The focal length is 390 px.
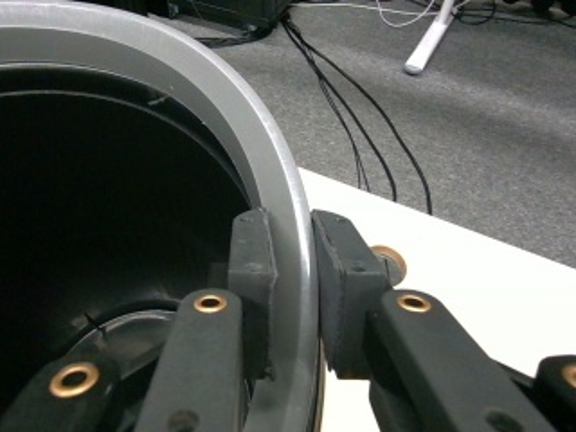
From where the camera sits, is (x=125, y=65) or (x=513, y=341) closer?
(x=125, y=65)

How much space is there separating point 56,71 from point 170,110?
2.29 inches

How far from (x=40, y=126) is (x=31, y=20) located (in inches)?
1.94

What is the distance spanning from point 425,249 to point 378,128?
1066 mm

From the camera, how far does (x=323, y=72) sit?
1.59 m

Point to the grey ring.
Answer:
(270,170)

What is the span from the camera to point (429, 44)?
165.3cm

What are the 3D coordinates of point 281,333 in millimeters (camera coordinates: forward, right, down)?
(90, -2, 27)

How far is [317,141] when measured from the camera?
1386 mm

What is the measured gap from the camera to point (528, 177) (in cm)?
133.0

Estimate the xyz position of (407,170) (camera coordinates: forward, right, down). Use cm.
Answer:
(132.8, 39.2, -15.2)

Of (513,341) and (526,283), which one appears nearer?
(513,341)

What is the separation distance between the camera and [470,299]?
0.41m

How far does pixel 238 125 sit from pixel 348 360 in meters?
0.08

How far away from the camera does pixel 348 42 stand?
5.603 ft

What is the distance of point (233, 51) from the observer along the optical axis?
1.66 m

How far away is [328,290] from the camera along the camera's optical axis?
86 millimetres

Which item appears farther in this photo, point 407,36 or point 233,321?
point 407,36
